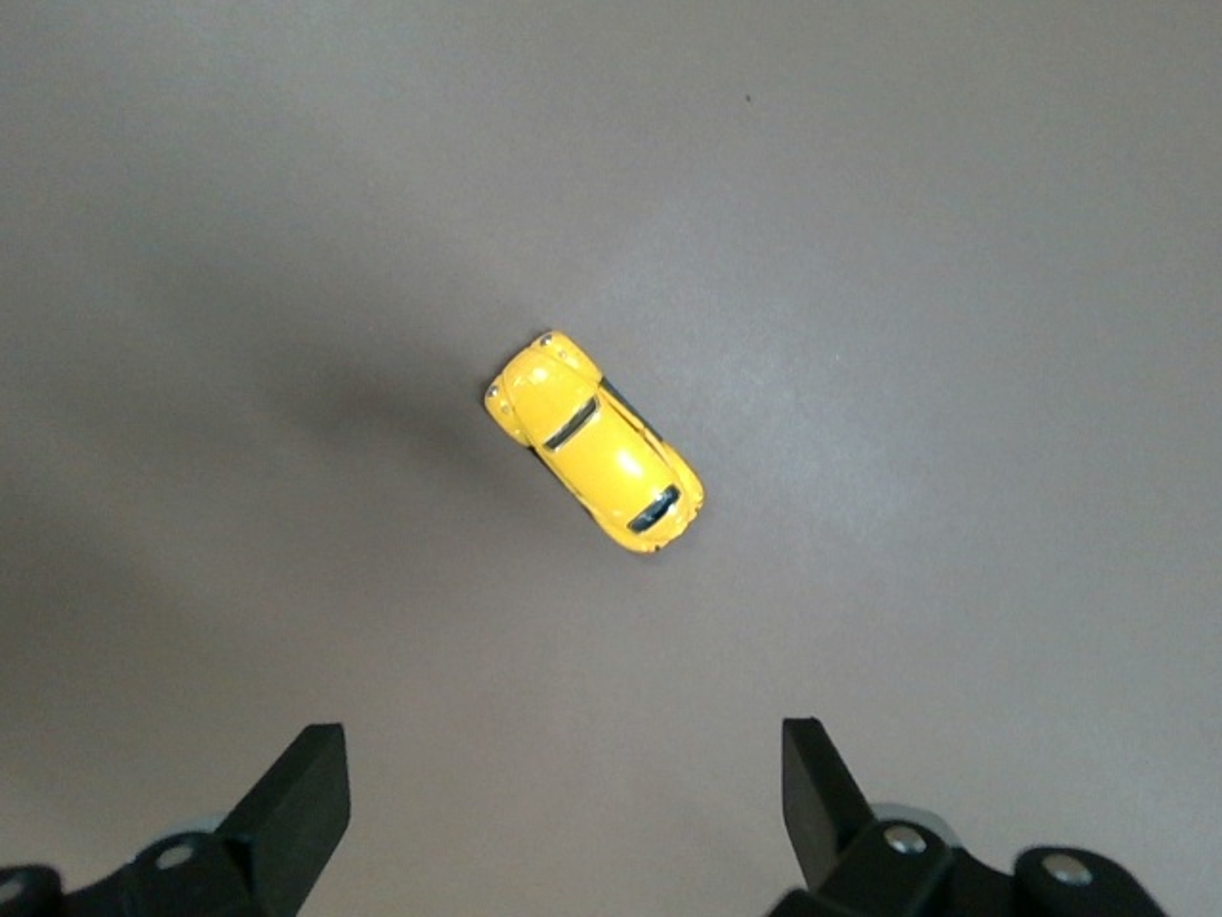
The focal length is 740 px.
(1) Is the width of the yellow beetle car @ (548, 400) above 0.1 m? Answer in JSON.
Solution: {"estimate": false}
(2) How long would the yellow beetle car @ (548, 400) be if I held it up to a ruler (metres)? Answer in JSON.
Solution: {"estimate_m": 0.102}
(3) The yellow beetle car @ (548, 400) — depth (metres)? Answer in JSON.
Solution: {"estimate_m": 0.302}
